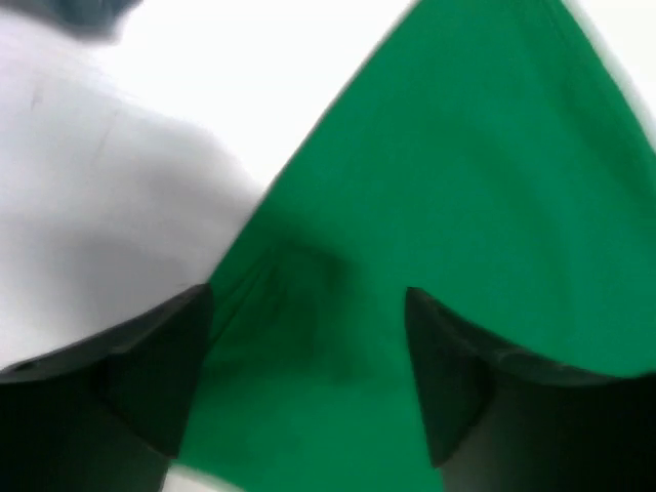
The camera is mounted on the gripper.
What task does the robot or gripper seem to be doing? It seems to be handling a piece of green fabric, perhaps to pick it up or fold it.
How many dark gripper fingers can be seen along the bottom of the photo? Two dark gripper fingers can be seen.
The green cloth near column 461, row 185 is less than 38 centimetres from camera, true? yes
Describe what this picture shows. A blurry close-up shows a smooth green cloth on a white surface, with dark gripper fingers reaching in from the bottom corners.
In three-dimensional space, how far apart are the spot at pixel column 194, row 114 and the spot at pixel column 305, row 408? roughly 15.0 centimetres
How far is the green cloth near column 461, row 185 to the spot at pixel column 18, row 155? roughly 18.8 centimetres
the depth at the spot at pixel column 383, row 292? roughly 20.3 centimetres
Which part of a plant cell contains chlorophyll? The chloroplast
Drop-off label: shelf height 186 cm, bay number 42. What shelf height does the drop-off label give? 186 cm
